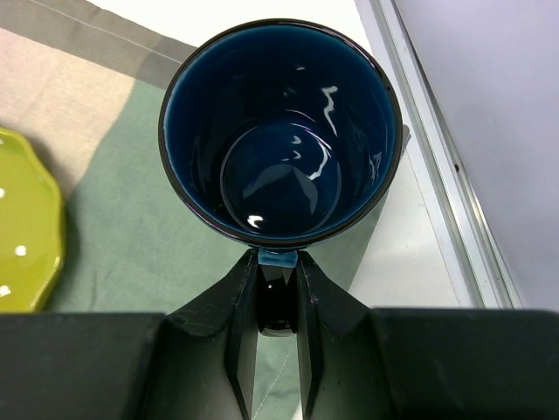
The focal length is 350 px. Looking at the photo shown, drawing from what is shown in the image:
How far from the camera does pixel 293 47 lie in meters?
0.133

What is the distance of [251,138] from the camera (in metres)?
0.165

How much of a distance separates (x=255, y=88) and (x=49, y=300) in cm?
20.6

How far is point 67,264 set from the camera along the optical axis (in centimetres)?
24.0

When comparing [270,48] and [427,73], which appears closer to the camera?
[270,48]

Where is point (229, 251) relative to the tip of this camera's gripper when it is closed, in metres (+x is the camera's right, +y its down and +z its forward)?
(-0.034, 0.010, 0.097)

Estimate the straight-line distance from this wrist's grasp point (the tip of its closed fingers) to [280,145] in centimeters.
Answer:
5.3

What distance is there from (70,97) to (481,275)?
343 mm

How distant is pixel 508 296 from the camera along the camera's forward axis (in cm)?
25.8

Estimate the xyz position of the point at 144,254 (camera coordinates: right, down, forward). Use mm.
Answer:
(-94, 32, 244)

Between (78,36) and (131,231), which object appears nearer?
(131,231)

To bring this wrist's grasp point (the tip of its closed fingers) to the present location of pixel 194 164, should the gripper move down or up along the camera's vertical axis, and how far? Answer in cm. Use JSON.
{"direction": "up", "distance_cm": 3.9}

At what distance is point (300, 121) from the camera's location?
0.163 meters

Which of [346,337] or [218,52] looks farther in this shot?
[218,52]

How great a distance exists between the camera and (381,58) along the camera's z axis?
28.7 centimetres

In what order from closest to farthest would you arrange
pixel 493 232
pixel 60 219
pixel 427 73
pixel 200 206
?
pixel 200 206, pixel 60 219, pixel 493 232, pixel 427 73

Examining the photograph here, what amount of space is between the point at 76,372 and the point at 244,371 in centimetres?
5.9

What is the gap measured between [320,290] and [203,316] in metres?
0.034

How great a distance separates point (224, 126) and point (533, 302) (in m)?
0.268

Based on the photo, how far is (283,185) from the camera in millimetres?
162

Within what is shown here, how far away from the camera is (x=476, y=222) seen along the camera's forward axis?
0.881ft

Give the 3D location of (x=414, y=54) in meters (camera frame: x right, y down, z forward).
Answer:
(0.120, -0.134, 0.298)

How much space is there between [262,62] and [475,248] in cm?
21.9

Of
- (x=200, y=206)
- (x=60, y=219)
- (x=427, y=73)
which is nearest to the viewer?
(x=200, y=206)

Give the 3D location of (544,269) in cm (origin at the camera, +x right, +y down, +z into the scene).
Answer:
(19.3, 4.3, 24.4)

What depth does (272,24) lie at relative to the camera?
0.126m

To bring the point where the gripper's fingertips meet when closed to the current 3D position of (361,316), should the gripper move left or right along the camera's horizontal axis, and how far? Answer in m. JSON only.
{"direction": "right", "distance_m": 0.019}
